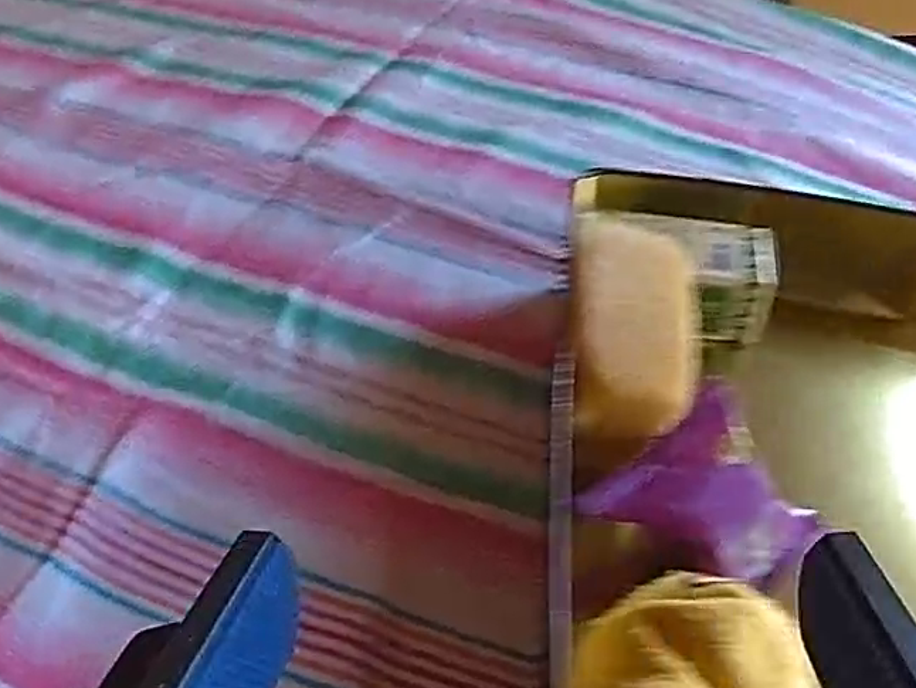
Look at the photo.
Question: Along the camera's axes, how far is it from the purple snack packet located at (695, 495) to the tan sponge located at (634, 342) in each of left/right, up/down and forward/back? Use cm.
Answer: Left: 1.5cm; up: 4.1cm; forward: 1.7cm.

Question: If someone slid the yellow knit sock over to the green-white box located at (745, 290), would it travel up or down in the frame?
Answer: Up.

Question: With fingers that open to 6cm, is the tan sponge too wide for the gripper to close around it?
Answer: Nope.

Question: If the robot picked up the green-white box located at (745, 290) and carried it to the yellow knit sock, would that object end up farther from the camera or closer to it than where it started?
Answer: Closer.

